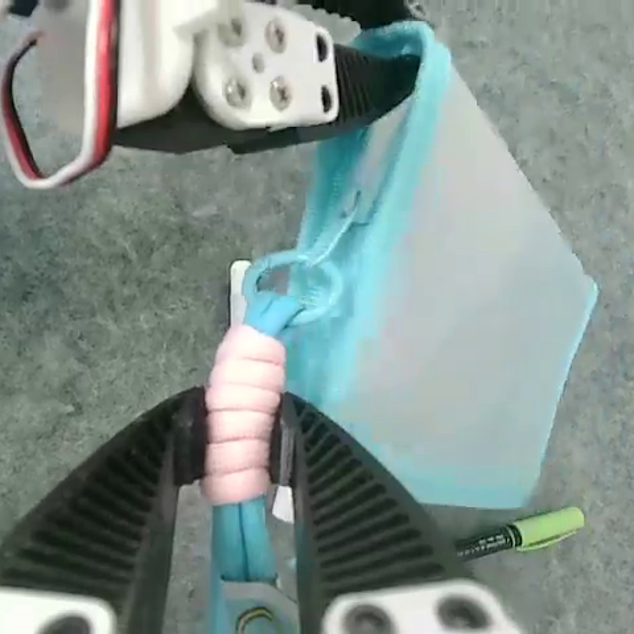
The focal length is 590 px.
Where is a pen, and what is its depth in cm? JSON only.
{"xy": [530, 532], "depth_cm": 30.3}
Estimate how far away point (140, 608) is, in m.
0.08
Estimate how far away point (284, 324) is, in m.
0.14
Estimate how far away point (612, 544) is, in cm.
32.0
